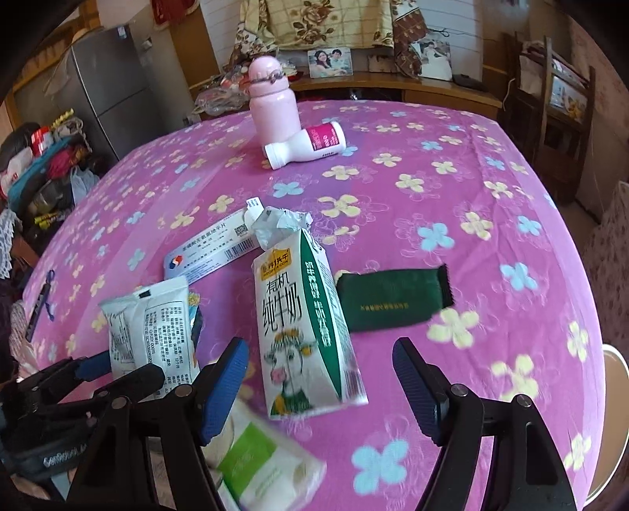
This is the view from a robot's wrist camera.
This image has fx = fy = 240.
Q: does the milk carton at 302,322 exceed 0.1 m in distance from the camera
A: Yes
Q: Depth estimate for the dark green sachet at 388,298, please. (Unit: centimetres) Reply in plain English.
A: The camera sees the dark green sachet at 388,298 at a depth of 15.5 cm.
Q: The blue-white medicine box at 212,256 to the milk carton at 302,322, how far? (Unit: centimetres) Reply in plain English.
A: The real-world distance between the blue-white medicine box at 212,256 and the milk carton at 302,322 is approximately 13.5 cm.
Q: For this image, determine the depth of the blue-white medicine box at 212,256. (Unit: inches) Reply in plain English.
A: In this image, the depth of the blue-white medicine box at 212,256 is roughly 8.6 in.
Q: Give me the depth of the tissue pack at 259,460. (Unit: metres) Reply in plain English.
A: The estimated depth of the tissue pack at 259,460 from the camera is 0.112 m.
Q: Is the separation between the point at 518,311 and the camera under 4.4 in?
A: No
